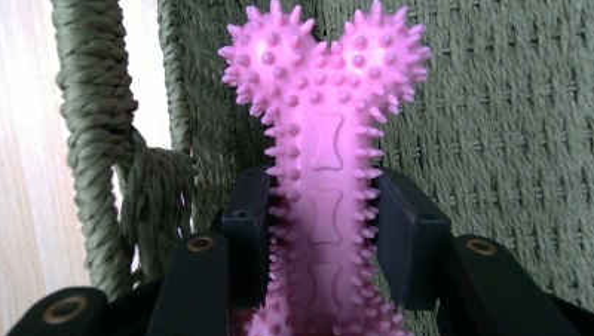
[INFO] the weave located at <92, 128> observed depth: 6.2 centimeters
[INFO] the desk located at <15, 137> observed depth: 19.2 centimeters
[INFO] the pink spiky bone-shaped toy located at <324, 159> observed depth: 7.6 centimeters
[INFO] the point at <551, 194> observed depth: 16.4 centimeters
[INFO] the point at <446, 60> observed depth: 16.7 centimeters
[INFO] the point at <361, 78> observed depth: 7.4 centimeters
